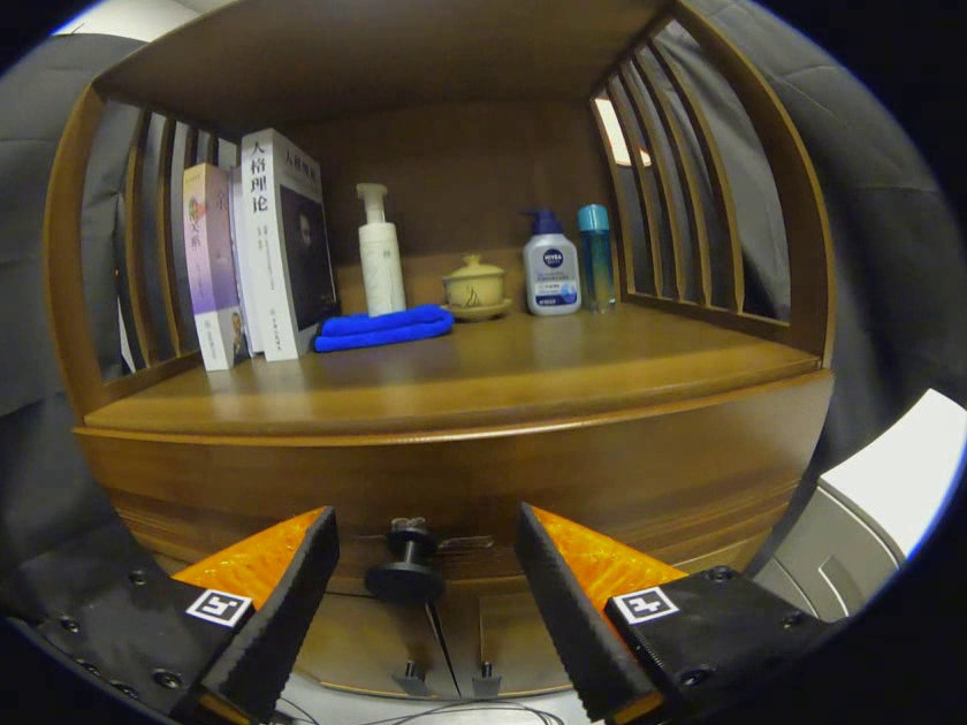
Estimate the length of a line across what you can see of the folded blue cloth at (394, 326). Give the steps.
Physical size ≈ 13.6 cm
Endpoints: (315, 337), (453, 318)
Size in pixels = √((453 - 315)² + (337 - 318)²) = 139 px
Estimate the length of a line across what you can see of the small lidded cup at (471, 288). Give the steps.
Physical size ≈ 6.7 cm
Endpoints: (445, 290), (505, 287)
Size in pixels = √((505 - 445)² + (290 - 287)²) = 60 px
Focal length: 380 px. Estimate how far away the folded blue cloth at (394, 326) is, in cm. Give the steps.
Distance = focal length × physical size / size in pixels = 380 × 13.6 / 139 = 37.2 cm
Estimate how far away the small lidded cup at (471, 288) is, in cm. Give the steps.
Distance = focal length × physical size / size in pixels = 380 × 6.7 / 60 = 42.4 cm
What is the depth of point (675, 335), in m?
0.261
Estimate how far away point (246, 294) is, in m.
0.349
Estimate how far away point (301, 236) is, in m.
0.367
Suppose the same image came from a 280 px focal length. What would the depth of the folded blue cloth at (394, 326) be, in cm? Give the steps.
Distance = focal length × physical size / size in pixels = 280 × 13.6 / 139 = 27.4 cm
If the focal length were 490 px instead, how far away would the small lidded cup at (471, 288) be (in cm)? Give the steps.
Distance = focal length × physical size / size in pixels = 490 × 6.7 / 60 = 54.7 cm
